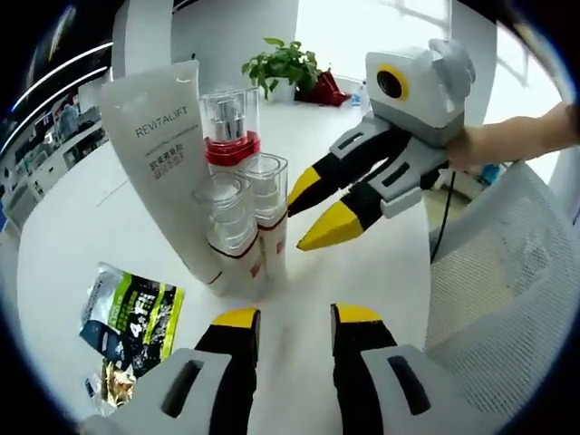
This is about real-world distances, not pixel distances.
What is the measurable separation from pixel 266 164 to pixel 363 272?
16.1 cm

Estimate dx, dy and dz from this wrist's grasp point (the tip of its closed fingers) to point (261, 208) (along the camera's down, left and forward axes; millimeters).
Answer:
(-56, 18, -3)

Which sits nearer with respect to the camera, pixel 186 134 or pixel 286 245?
pixel 186 134

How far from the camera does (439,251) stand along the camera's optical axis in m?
0.226

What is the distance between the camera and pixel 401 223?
264 mm

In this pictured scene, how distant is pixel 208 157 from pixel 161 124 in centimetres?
4.7

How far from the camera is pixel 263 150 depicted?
0.391m

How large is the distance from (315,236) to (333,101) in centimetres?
92.8

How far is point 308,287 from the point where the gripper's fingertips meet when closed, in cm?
6.8

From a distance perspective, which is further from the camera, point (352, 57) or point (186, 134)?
point (352, 57)

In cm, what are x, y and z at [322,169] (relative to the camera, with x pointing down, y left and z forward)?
(-4.1, -2.4, 15.7)

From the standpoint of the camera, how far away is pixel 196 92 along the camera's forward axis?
78mm

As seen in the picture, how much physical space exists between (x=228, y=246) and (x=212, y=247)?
0.018 metres

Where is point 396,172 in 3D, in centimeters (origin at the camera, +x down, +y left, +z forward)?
(-3.2, -7.2, 11.9)

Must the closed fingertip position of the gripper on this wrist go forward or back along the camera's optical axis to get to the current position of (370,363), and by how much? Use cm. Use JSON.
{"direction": "back", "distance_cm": 7.7}

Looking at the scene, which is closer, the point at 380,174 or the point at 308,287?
the point at 380,174

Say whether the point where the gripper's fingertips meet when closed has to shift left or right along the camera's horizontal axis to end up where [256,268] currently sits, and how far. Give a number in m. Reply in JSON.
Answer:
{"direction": "left", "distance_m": 0.026}

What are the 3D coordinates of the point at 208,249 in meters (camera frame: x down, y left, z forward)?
(0.023, 0.060, 0.126)

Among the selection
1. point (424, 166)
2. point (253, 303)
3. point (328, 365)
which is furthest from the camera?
point (253, 303)

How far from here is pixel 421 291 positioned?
0.183 m

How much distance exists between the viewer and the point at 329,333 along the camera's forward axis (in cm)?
15.3

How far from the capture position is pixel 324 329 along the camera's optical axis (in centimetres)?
15.6

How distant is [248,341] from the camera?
0.075 metres

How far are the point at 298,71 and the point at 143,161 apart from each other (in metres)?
0.867

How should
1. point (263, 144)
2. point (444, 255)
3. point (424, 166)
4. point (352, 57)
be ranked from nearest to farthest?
point (424, 166) < point (444, 255) < point (263, 144) < point (352, 57)

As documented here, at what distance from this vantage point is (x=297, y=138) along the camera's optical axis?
45.6 cm

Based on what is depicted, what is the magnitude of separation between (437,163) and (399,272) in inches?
5.81
